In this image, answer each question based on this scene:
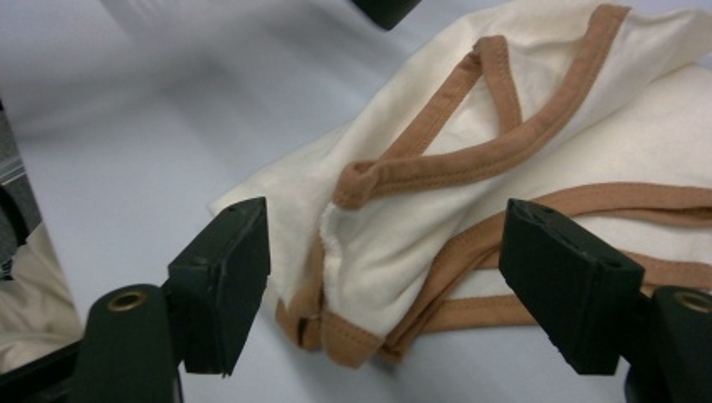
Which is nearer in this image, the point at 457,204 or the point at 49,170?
the point at 457,204

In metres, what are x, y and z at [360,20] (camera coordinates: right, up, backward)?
(0.003, 0.118, -0.239)

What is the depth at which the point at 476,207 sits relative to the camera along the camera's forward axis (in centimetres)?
15.6

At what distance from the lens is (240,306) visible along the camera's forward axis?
0.07m

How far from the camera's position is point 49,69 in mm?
251

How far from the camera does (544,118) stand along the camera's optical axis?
14.3 centimetres

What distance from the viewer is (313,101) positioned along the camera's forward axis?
0.20m

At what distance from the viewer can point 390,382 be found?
0.428 ft

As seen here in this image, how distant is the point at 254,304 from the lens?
8.2cm

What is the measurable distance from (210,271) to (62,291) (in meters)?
0.27

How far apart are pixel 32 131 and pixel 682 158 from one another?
34.9 cm

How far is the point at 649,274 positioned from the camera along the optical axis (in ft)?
0.45

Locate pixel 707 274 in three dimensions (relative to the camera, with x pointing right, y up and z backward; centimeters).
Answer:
(13.2, -2.8, -13.6)

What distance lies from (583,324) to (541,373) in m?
0.07

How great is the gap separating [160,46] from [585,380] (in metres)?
0.30

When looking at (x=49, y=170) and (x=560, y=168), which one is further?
(x=49, y=170)

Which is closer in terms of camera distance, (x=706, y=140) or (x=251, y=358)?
(x=251, y=358)

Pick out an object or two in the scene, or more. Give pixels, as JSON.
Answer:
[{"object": "loose straps", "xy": [496, 93]}]
